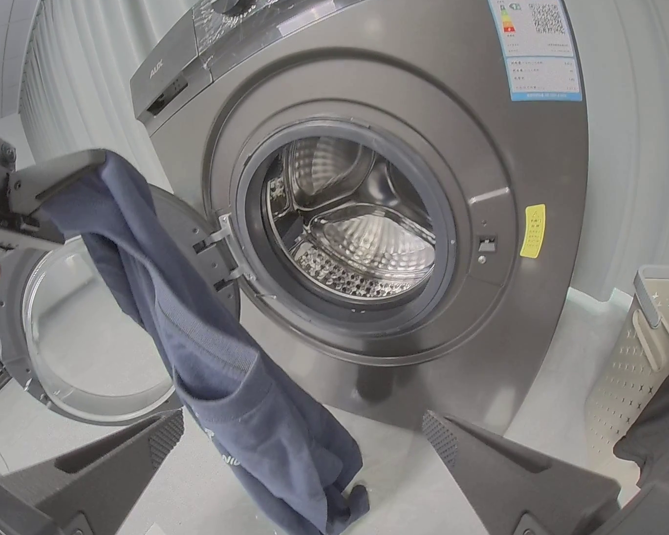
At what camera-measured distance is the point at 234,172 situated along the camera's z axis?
34.3 centimetres

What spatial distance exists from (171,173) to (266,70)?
0.888 feet

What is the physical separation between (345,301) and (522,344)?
0.964ft

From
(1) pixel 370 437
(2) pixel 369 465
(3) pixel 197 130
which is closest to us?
(3) pixel 197 130

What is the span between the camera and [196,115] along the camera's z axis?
303 millimetres

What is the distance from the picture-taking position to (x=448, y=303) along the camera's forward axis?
0.311 metres

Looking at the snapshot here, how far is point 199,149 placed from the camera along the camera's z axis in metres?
0.337

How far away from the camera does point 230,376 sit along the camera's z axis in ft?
0.447

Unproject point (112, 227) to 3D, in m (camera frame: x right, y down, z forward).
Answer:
(-0.133, -0.027, 0.118)

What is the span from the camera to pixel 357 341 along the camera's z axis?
41.8 cm

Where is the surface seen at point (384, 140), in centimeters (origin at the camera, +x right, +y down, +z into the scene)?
(5.2, -12.6, 24.3)

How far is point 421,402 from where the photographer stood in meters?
0.426

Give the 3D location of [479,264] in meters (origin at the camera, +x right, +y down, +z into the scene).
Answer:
(0.162, -0.006, 0.269)

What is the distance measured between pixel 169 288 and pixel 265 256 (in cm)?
31.2

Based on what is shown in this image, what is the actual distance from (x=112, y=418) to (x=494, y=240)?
56.3cm

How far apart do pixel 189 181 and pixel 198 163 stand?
48 mm

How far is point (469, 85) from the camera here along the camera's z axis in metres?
0.183

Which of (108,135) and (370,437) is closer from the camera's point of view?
(370,437)

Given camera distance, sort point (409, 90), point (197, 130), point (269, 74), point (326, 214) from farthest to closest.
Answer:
point (326, 214)
point (197, 130)
point (269, 74)
point (409, 90)

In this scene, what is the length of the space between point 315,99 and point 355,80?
0.165ft

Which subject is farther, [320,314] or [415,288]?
[320,314]

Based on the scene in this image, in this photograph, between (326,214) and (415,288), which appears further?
(326,214)

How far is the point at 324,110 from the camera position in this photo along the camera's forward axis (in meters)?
0.252
